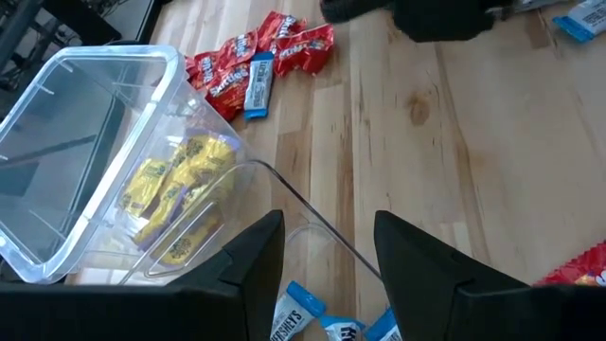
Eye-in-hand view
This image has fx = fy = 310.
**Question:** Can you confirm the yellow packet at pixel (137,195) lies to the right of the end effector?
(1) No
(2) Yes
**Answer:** (1) No

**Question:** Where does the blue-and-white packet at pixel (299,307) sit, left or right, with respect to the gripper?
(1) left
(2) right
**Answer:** (1) left

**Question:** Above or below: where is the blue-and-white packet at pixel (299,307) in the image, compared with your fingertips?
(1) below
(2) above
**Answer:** (1) below

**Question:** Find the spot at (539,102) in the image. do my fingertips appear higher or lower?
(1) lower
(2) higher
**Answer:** (1) lower

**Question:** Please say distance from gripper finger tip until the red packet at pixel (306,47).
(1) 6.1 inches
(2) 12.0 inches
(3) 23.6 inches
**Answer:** (2) 12.0 inches

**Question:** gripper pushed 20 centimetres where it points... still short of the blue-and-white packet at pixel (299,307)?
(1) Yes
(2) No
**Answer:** (2) No

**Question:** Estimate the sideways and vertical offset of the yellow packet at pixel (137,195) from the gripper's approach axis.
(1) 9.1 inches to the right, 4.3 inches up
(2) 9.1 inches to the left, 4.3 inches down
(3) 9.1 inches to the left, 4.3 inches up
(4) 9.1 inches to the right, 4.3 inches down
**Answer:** (2) 9.1 inches to the left, 4.3 inches down

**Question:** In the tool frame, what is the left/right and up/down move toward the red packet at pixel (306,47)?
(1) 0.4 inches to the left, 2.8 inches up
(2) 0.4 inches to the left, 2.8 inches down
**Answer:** (1) 0.4 inches to the left, 2.8 inches up

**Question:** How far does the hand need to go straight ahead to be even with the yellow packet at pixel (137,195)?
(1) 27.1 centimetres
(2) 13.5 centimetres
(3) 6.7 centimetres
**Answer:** (1) 27.1 centimetres

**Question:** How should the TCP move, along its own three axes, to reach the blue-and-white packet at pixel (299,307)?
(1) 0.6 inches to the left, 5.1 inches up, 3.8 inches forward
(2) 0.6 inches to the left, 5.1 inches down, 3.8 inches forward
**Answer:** (2) 0.6 inches to the left, 5.1 inches down, 3.8 inches forward

